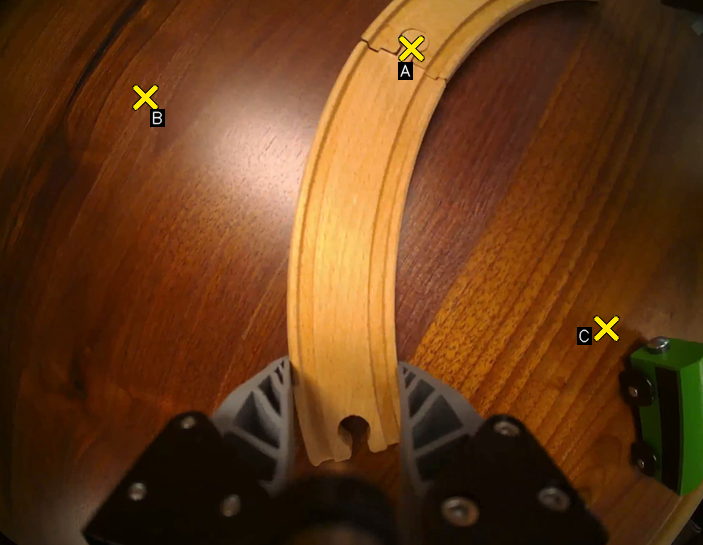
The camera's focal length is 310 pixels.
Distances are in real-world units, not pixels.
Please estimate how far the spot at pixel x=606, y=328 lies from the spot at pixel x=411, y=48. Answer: ~147 millimetres.
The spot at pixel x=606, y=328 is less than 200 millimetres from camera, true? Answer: Yes.
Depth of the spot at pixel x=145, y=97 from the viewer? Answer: ~129 millimetres.
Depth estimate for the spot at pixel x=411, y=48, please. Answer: ~116 millimetres.
